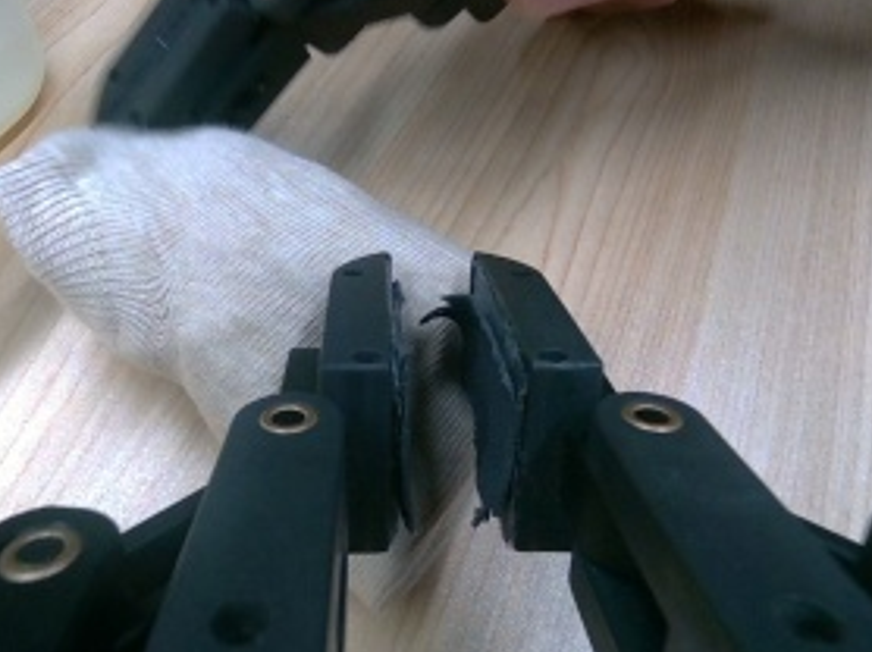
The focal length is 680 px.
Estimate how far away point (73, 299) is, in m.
0.104
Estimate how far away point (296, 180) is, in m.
0.109
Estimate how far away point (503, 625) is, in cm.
10.7
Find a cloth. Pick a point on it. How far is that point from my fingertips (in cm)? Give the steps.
Where the fingertips would meet: pixel (443, 338), depth ≈ 11.2 cm
Cloth: pixel (180, 230), depth ≈ 10.1 cm
Ahead = object depth − fingertip depth = 10.1 − 11.2 = -1.1 cm
Right of the fingertips ≈ -4.0 cm
Down from the fingertips ≈ -1.6 cm
Straight-line distance = √(ahead² + right² + down²) = √((-1.1)² + (-4.0)² + (-1.6)²) = 4.4 cm
